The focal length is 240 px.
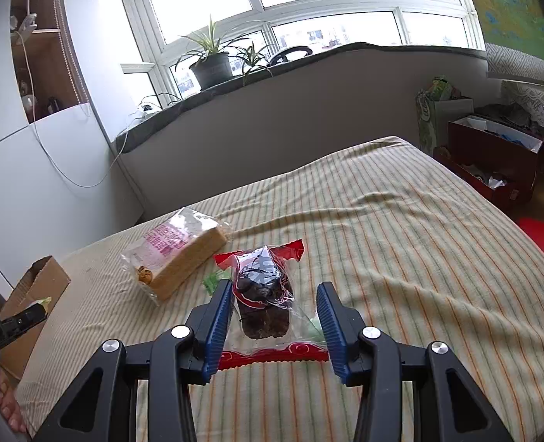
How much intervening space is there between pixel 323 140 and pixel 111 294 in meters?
0.702

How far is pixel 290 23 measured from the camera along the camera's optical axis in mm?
1084

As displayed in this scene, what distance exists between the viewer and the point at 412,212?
203 millimetres

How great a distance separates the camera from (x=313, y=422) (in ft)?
0.312

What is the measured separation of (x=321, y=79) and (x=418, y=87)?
1.162 ft

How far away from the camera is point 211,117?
688mm

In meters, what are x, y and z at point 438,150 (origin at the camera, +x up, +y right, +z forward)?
(0.236, 0.547, 0.623)

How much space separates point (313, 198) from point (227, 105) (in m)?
0.538

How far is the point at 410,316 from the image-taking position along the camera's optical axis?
5.01 inches

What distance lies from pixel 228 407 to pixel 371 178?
27.8 centimetres

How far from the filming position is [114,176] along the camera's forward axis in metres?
0.743

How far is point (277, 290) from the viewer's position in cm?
10.0

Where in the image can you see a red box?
(493,163)

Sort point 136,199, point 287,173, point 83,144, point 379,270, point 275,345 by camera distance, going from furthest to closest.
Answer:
1. point 136,199
2. point 83,144
3. point 287,173
4. point 379,270
5. point 275,345

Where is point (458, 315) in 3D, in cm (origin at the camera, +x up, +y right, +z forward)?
(-5.8, 11.6, 10.6)

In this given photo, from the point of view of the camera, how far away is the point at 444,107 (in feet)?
1.791

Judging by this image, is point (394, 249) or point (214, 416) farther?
point (394, 249)

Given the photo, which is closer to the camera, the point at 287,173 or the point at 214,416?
the point at 214,416
